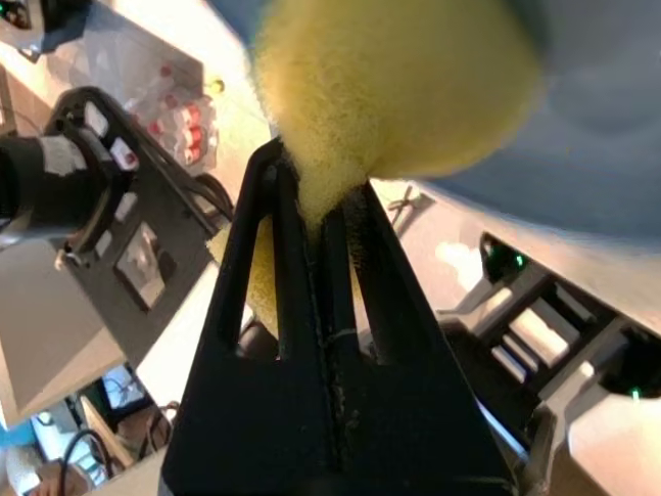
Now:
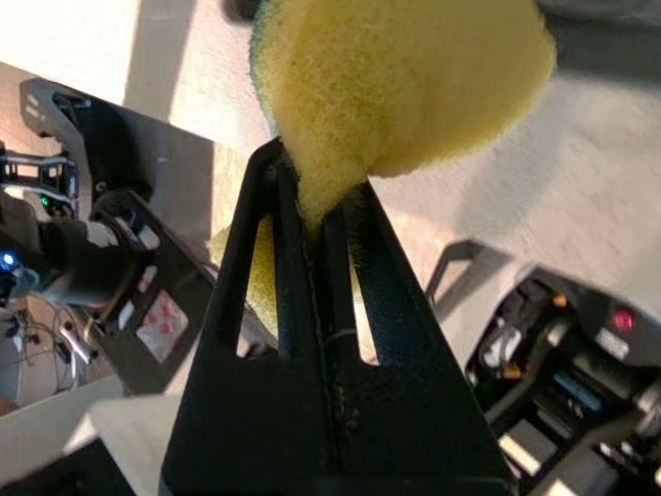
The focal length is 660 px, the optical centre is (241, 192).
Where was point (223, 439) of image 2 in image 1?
on the gripper
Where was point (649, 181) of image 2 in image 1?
out of view
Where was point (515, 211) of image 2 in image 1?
out of view
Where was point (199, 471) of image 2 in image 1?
on the gripper
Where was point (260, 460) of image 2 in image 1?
on the gripper
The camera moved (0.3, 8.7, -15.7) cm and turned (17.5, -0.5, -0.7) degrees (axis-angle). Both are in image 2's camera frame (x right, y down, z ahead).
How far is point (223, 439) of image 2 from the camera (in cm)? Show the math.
Same point in image 1: it moves with the camera, so can't triangulate
Depth by eye ≈ 7.8 cm
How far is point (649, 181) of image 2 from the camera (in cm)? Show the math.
Same point in image 1: out of view, so can't triangulate
Depth by eye ≈ 30.1 cm
